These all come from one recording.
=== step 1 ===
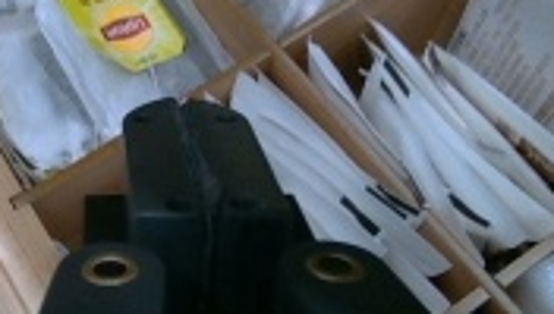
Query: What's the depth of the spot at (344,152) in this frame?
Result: 15.8 centimeters
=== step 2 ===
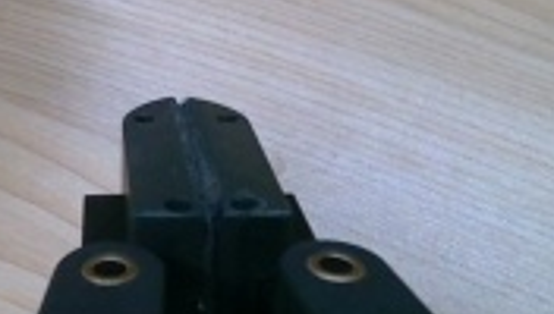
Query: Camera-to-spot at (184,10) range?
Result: 20.4 centimeters
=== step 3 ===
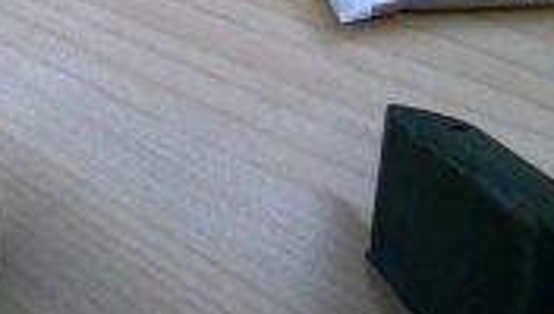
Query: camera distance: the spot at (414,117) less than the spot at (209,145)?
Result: yes
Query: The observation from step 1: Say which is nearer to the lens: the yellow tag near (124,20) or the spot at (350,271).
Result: the spot at (350,271)
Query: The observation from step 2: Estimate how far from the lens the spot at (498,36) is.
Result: 20.5 centimeters
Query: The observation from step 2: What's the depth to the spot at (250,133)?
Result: 10.5 centimeters
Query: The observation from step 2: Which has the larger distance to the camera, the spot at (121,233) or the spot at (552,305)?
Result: the spot at (552,305)
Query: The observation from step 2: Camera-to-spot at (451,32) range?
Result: 20.4 centimeters
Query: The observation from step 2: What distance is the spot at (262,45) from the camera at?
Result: 20.0 centimeters
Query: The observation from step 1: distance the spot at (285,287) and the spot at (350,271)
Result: 0.8 centimeters
